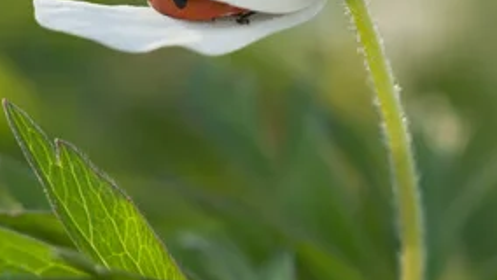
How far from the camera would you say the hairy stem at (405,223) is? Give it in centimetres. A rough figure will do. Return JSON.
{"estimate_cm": 13}
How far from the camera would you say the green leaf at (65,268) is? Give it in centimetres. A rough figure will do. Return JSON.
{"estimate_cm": 12}
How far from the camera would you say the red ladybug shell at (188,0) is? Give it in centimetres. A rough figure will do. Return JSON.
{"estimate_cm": 13}
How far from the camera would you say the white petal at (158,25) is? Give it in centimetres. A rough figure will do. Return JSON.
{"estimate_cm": 13}
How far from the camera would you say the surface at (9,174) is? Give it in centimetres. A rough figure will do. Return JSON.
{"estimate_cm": 13}
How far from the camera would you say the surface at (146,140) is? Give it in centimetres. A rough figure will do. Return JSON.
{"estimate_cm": 18}
